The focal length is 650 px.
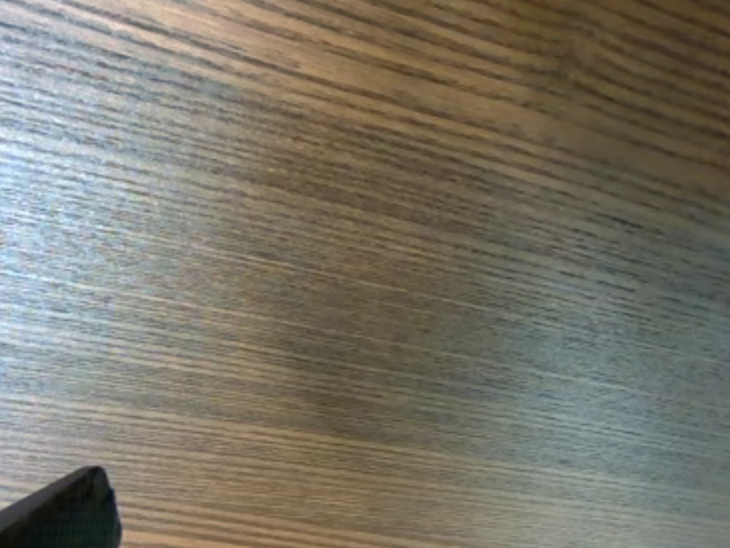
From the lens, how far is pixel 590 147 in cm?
12.2

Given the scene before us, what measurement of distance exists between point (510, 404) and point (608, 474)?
45 millimetres

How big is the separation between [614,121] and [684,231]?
33mm

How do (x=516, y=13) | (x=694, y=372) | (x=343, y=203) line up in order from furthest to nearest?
(x=694, y=372)
(x=343, y=203)
(x=516, y=13)

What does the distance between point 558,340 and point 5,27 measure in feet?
0.404

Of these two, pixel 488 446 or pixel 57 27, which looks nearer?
pixel 57 27

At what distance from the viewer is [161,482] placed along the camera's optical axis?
0.574ft

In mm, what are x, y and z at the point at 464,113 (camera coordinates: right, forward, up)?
(18, 118, 29)

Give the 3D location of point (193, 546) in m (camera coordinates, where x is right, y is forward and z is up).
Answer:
(-0.048, 0.192, -0.078)

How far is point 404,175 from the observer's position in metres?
0.125

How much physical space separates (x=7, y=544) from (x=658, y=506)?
0.583 ft

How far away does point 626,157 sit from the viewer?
0.403ft

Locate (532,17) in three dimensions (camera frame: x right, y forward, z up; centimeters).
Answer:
(2.9, 10.8, 4.4)

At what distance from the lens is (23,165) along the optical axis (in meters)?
0.123

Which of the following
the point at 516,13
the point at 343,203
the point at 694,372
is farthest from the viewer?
the point at 694,372

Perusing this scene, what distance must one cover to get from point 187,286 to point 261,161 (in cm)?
3.3

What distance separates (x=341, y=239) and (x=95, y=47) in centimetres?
5.4

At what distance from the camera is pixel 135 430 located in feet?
0.537

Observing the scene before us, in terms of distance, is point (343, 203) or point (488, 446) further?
point (488, 446)

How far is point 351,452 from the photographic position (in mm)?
171

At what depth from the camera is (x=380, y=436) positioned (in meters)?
0.168

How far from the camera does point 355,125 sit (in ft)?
0.390
